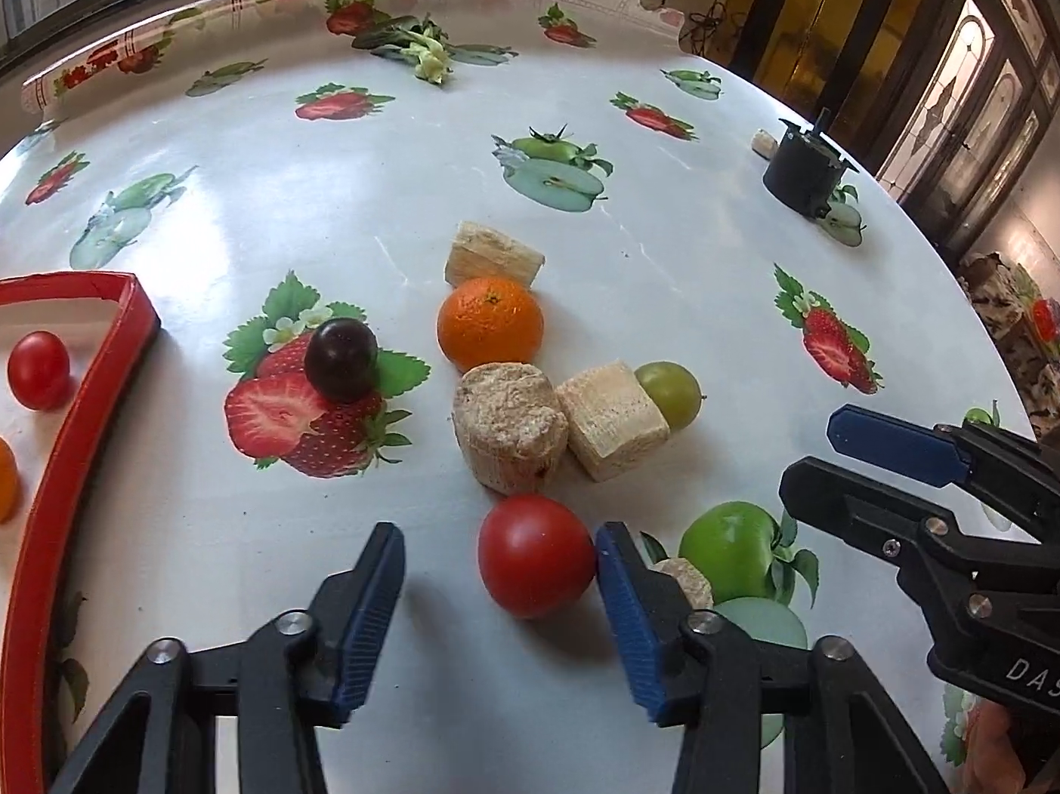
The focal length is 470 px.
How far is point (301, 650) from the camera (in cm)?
7.0
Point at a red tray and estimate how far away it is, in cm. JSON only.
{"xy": [143, 311], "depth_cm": 13.8}
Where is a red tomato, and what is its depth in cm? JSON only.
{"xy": [534, 555], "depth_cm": 11.1}
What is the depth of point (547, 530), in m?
0.115
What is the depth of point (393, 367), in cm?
16.4
